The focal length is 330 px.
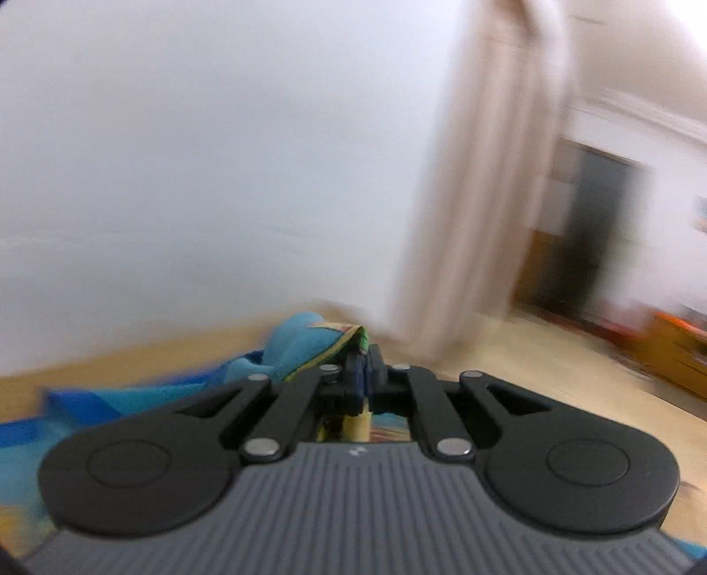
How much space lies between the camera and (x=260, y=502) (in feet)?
0.148

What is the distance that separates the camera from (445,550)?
3.6 cm

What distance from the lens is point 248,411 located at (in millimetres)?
78

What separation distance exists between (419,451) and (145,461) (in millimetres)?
56

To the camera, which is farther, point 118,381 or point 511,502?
point 118,381

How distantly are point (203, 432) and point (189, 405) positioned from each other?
0.052ft

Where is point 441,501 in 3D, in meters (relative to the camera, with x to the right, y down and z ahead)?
(0.013, 0.033, 0.046)

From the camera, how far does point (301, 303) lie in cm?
60.7

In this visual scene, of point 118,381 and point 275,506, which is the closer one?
point 275,506

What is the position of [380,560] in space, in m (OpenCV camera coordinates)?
(0.003, 0.035, 0.035)

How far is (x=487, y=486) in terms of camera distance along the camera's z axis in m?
0.049

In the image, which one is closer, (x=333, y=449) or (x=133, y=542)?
(x=133, y=542)

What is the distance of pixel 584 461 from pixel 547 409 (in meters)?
0.023

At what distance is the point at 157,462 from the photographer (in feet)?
0.166

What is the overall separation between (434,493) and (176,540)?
43mm

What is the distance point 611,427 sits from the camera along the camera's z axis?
56 mm

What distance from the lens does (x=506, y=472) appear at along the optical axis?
0.050 metres
